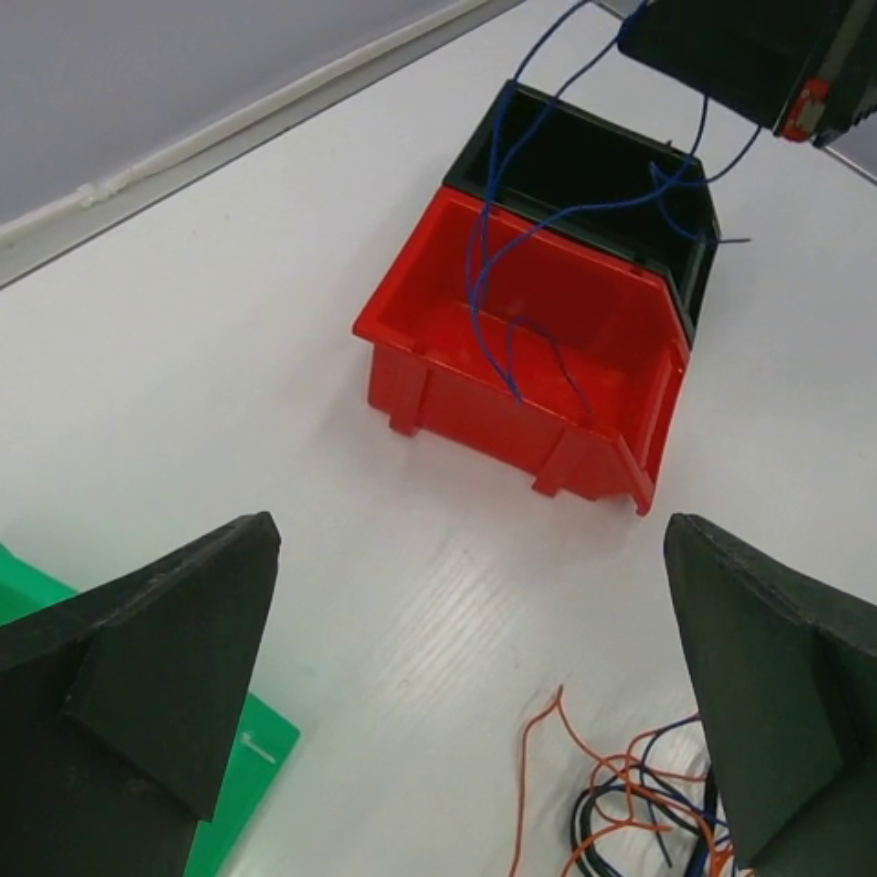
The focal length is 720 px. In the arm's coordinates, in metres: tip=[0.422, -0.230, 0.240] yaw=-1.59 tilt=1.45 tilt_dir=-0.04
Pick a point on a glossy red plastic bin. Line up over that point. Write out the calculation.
Glossy red plastic bin: at (592, 446)
Spot straight below the gripper: (400, 732)
Gap right in the picture ≈ 0.082 m
Gap up in the picture ≈ 0.126 m
Picture right, in the arm's axes = (cos(yaw), sin(yaw)) = (cos(-1.59), sin(-1.59)) = (-0.019, -1.000)
Picture up, in the arm's axes = (-sin(yaw), cos(yaw)) = (1.000, -0.019)
Move = gap right * picture right + gap up * picture up = 0.082 * (-0.019, -1.000) + 0.126 * (1.000, -0.019) = (0.124, -0.084) m
Target = tip + move = (0.422, -0.230) + (0.124, -0.084) = (0.546, -0.314) m
Distance to move = sqrt(0.124^2 + (-0.084)^2) = 0.150 m
Lined up to begin with (within 0.02 m)? 0.150 >= 0.02, so no
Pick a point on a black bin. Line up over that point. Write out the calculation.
Black bin: at (580, 159)
Spot straight below the gripper: (400, 732)
Gap right in the picture ≈ 0.091 m
Gap up in the picture ≈ 0.362 m
Picture right, in the arm's axes = (cos(yaw), sin(yaw)) = (cos(-1.59), sin(-1.59)) = (-0.019, -1.000)
Picture up, in the arm's axes = (-sin(yaw), cos(yaw)) = (1.000, -0.019)
Move = gap right * picture right + gap up * picture up = 0.091 * (-0.019, -1.000) + 0.362 * (1.000, -0.019) = (0.360, -0.098) m
Target = tip + move = (0.422, -0.230) + (0.360, -0.098) = (0.782, -0.328) m
Distance to move = sqrt(0.360^2 + (-0.098)^2) = 0.373 m
Lined up to begin with (within 0.02 m)? 0.373 >= 0.02, so no
